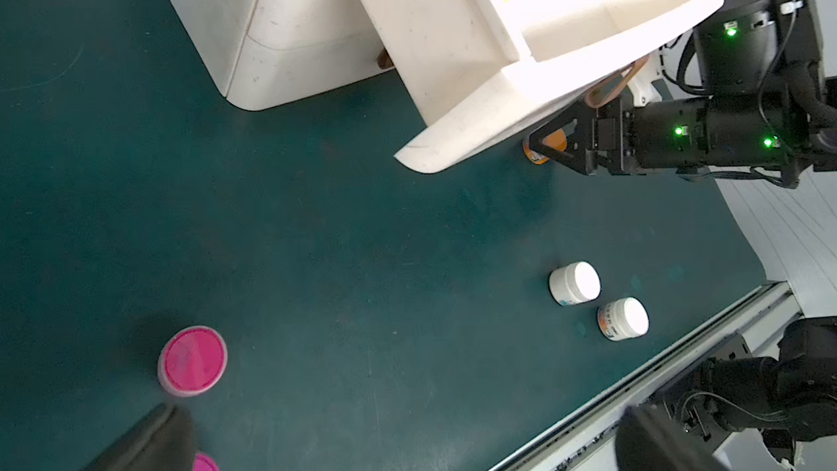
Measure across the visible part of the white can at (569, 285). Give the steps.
Real span ~ 4.5 cm
Opposite edges: (551, 292), (598, 276)
Apparent span = sqrt((598 - 551)**2 + (292 - 276)**2) = 50 px
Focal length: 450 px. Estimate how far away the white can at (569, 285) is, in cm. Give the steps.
Distance from the camera = focal length * real span / apparent span = 450 * 4.5 / 50 = 40.5 cm
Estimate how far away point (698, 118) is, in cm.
35.0
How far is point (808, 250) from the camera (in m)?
0.64
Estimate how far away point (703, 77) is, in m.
0.34
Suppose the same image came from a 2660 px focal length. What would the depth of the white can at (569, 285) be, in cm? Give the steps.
Distance from the camera = focal length * real span / apparent span = 2660 * 4.5 / 50 = 239.4 cm
